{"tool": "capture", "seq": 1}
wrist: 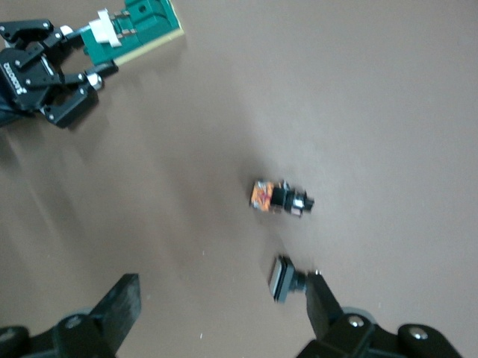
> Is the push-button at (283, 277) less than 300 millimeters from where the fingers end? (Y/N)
Y
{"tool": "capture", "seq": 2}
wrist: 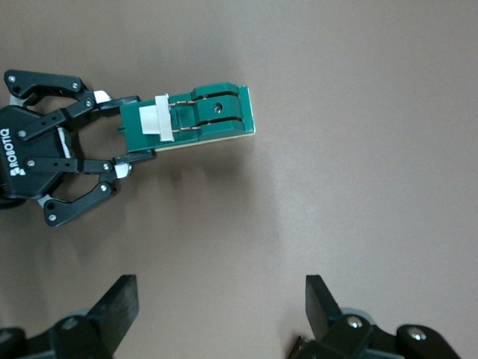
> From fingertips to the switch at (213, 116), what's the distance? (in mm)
about 140 millimeters
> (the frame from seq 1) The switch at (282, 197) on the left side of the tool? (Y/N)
N
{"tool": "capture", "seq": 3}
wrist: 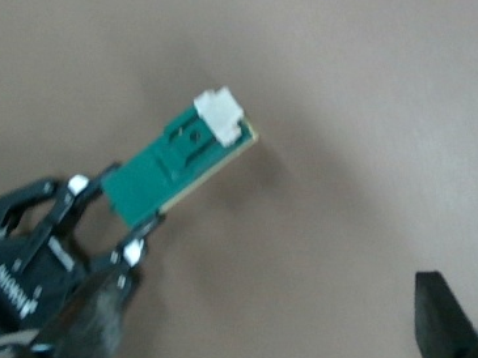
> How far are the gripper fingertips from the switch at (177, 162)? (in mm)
about 234 millimeters
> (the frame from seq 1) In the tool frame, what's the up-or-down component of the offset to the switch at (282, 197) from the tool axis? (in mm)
17 millimeters up
